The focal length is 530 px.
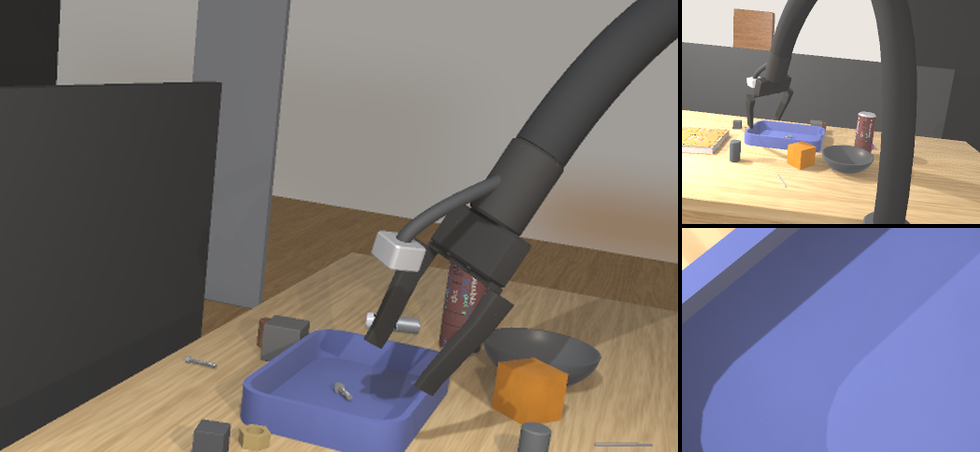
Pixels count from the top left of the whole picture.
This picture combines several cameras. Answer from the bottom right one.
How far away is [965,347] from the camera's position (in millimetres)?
188

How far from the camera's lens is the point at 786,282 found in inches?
6.94

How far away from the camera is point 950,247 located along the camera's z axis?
0.190 metres

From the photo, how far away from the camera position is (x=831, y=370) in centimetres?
17.7

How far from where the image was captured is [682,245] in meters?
0.173

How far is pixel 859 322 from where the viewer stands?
18.1cm

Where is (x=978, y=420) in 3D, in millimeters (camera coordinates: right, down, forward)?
(51, 28, 187)

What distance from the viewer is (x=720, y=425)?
0.552 ft

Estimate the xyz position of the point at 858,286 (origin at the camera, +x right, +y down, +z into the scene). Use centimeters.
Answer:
(0.9, -1.8, 18.1)

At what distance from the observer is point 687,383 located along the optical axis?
167 mm

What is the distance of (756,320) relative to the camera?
17.3 cm
